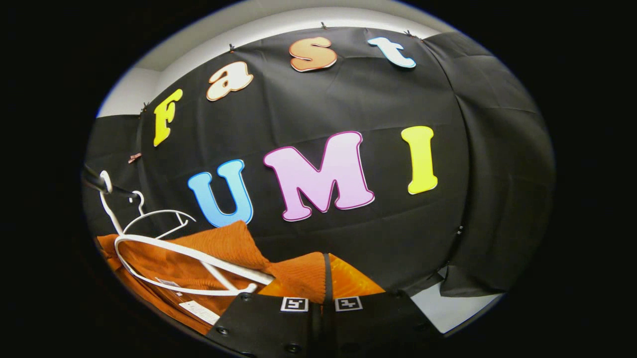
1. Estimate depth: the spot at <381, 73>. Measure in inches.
18.8 in
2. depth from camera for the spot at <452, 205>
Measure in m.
0.569 m
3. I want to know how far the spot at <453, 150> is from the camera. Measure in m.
0.509 m
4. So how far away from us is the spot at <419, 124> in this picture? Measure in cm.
49.6 cm
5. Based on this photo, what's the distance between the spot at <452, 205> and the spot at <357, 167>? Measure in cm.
54.4 cm
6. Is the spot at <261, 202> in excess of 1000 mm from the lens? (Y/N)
N
